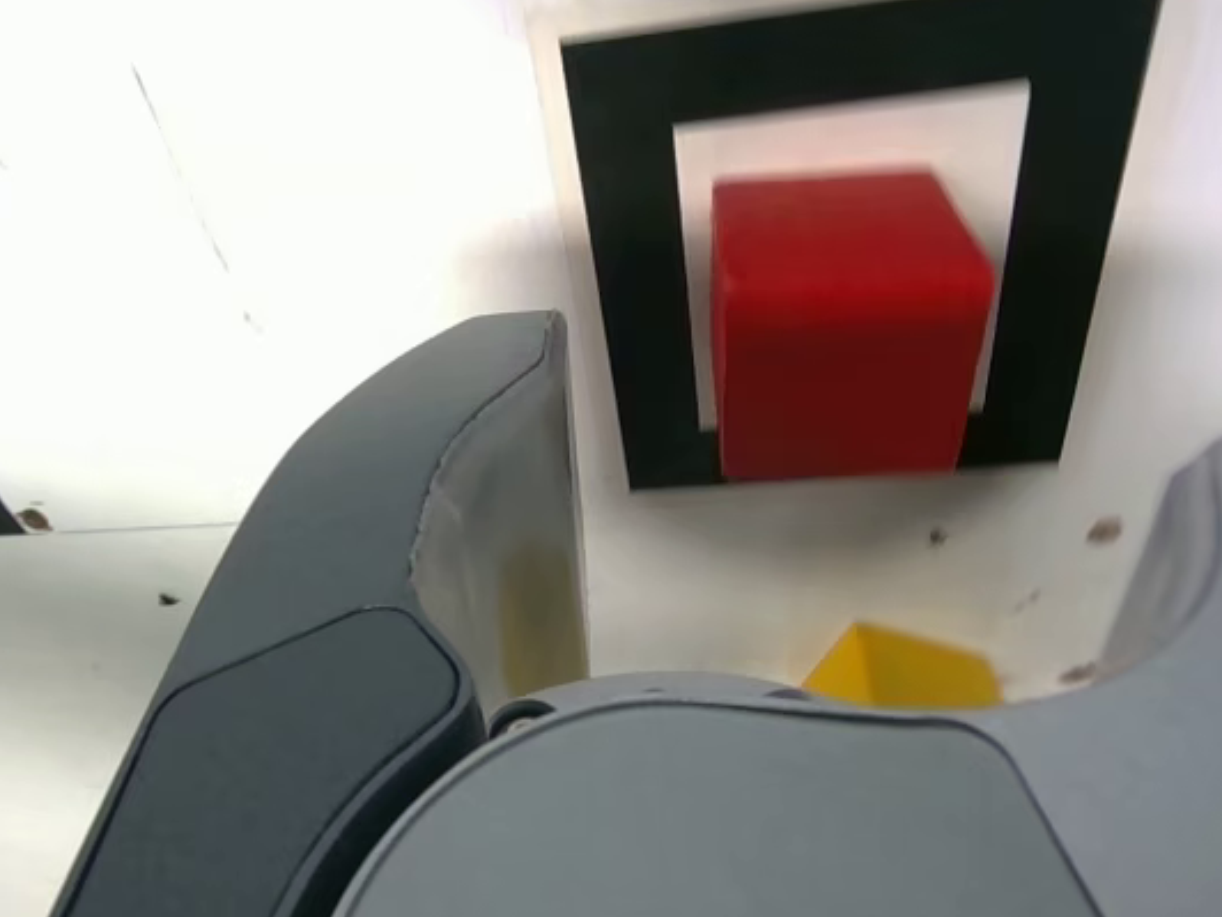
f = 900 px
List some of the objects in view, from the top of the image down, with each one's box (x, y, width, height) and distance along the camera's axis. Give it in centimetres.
red cube: [712, 172, 283, 308], 13.5 cm
yellow block: [802, 623, 199, 85], 23.3 cm

